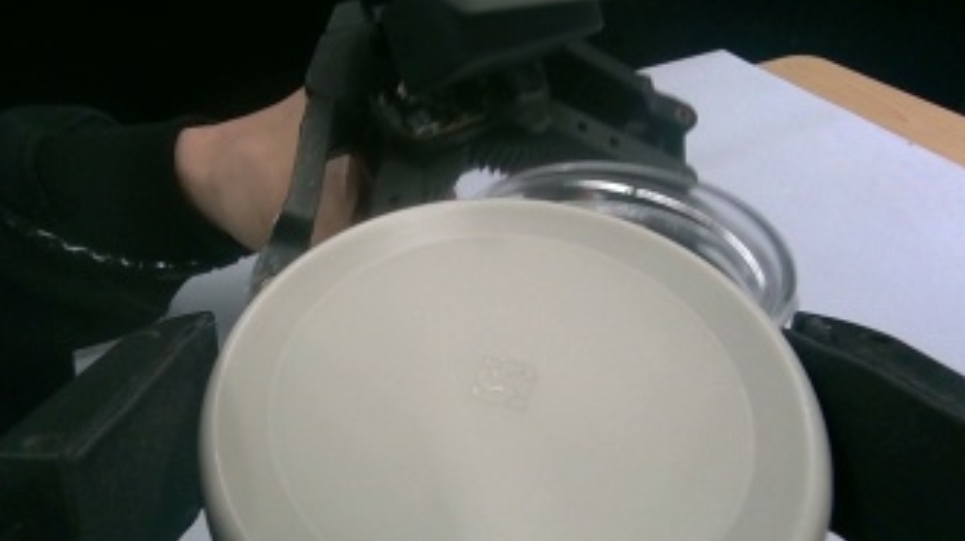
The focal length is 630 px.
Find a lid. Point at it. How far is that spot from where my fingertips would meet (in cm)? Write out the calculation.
Where the fingertips would meet: at (490, 341), depth ≈ 11.2 cm
Lid: at (518, 429), depth ≈ 7.4 cm
Ahead = object depth − fingertip depth = 7.4 − 11.2 = -3.8 cm
Right of the fingertips ≈ 0.0 cm
Down from the fingertips ≈ 0.8 cm
Total distance = √(ahead² + right² + down²) = √((-3.8)² + 0.0² + 0.8²) = 3.9 cm
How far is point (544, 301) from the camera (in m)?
0.09
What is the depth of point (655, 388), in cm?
7.7
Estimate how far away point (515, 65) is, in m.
0.17
